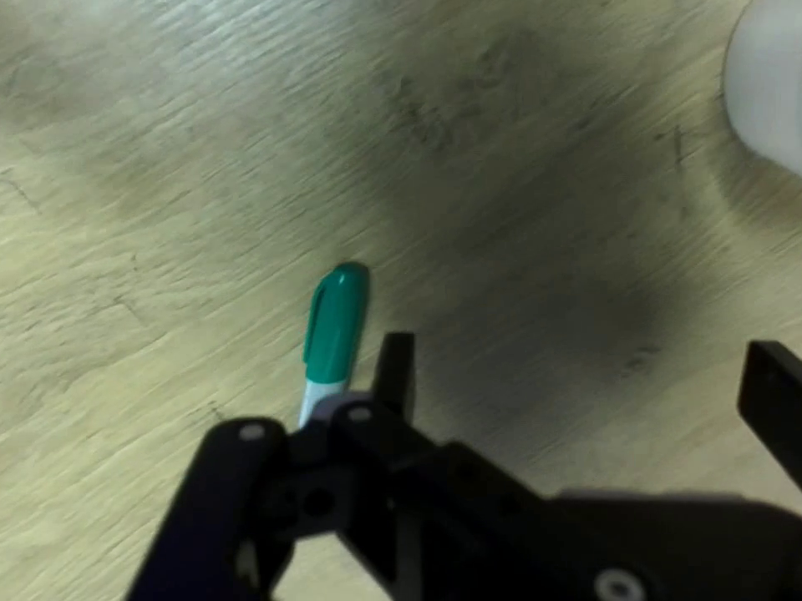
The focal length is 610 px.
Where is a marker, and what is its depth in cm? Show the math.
Location: (341, 297)
Edges: (320, 399), (347, 263)
Size in the image = √((347 - 320)² + (399 - 263)²) = 139 px
True size ≈ 6.1 cm
Distance = focal length × true size / size in the image = 610 × 6.1 / 139 = 26.8 cm
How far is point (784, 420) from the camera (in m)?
0.141
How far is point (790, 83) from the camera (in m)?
0.214
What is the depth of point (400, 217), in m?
0.264
